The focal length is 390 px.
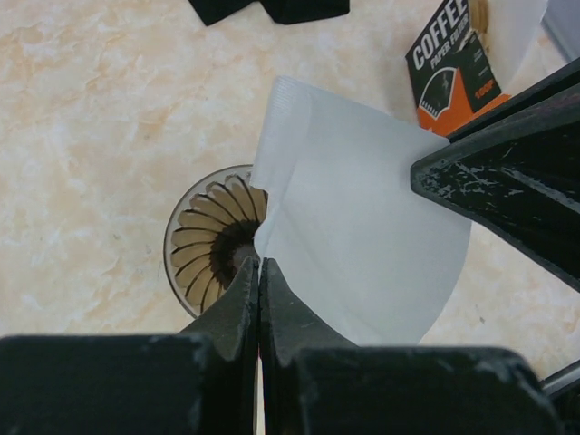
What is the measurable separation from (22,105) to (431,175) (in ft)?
1.626

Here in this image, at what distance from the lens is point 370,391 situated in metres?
0.031

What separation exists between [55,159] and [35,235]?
90mm

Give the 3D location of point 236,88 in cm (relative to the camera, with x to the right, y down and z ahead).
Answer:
(-6.7, -16.1, 48.3)

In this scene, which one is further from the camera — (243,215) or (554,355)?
(554,355)

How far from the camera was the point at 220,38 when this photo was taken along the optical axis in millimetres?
495

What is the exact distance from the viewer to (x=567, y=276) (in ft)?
0.367

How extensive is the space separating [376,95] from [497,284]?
27.1 cm

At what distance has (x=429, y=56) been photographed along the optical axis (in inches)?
18.48

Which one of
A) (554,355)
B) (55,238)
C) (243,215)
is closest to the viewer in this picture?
(243,215)

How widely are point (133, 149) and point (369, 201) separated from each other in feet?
1.239

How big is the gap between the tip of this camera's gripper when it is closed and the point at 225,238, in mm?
151

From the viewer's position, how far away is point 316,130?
5.45 inches

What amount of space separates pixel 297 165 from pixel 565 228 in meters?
0.082

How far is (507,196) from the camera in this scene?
11.6 cm

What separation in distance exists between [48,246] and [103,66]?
22.8 cm

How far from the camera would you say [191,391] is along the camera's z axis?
1.18 inches

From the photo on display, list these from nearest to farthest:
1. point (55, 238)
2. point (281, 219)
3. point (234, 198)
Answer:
1. point (281, 219)
2. point (234, 198)
3. point (55, 238)

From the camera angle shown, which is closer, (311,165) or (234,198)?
(311,165)

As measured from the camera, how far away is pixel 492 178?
11.6 centimetres

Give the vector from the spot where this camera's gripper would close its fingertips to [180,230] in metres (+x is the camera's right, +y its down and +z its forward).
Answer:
(-0.059, -0.011, 0.098)

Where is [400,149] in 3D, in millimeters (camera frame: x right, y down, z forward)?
(38, -23, 138)

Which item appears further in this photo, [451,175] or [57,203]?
[57,203]

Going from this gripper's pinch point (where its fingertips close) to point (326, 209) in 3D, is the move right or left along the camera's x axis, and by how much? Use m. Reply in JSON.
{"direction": "right", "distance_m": 0.025}

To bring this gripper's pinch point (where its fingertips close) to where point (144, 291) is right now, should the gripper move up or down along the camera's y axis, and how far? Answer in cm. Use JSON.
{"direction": "down", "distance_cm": 6.2}

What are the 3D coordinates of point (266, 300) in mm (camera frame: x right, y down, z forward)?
(-6, 21, 101)

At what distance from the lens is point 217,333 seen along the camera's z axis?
0.255 feet
